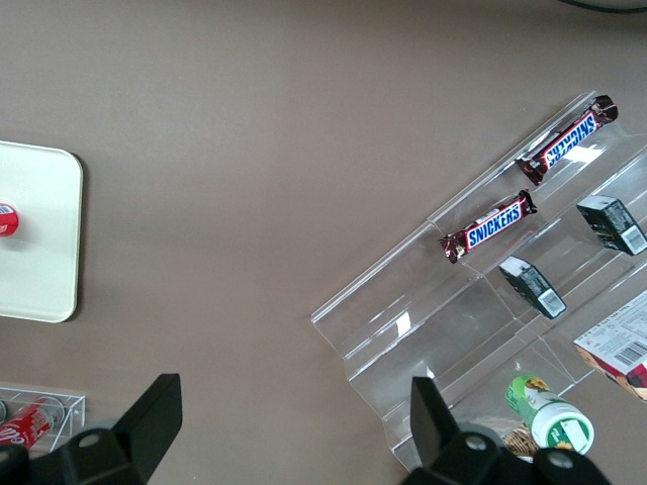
What depth does the camera see the spot at (248, 384) at in centimeters?
63.0 cm.
Estimate how far from the lens the spot at (485, 199) is. Measure in centimeters.
58.6 cm.
Estimate depth: the spot at (310, 202). Measure in centimeters.
59.4 cm.
Need depth of the spot at (133, 389) from the camera. Measure in centimeters.
64.0 cm.
In this picture, how far from the camera is the spot at (267, 136) in centimeters?
58.0 cm.
Say whether the spot at (209, 299) is located less than 150 cm from the camera that shot this. (Y/N)
Y.
does the camera sit more than 90 cm from the spot at (206, 52)
(Y/N)
N.
How far do you reckon the spot at (248, 384) is from the spot at (133, 389) in centimeters?
18.3 cm.
